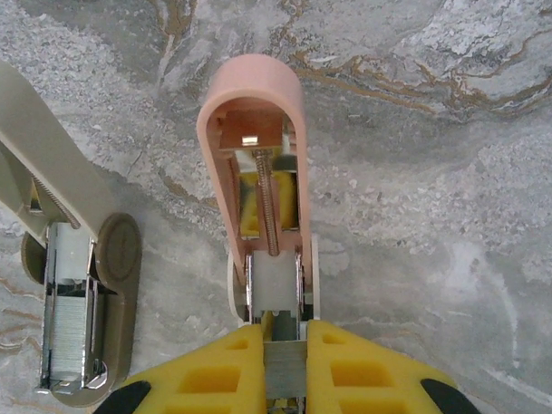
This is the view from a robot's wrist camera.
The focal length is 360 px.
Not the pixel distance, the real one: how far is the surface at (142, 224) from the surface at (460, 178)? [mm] 119 mm.
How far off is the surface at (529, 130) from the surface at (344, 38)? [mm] 77 mm.
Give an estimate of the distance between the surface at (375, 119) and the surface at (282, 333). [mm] 84 mm.
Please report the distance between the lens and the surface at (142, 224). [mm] 135 mm.
